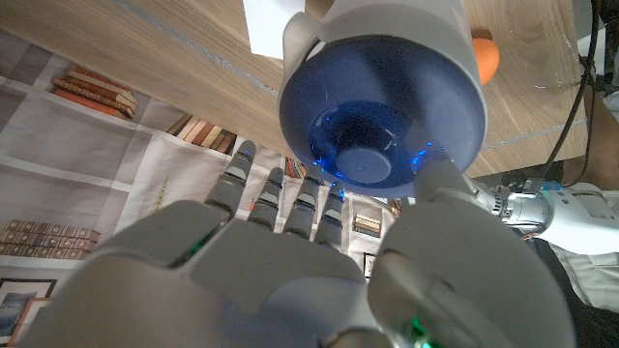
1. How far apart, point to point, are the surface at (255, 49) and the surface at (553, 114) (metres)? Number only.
0.673
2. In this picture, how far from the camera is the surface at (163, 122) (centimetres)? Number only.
60.4
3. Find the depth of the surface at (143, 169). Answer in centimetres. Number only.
55.5
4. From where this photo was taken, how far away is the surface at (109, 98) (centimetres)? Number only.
54.6
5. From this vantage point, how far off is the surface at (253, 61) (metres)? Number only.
0.454
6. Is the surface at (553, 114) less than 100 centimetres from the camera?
yep
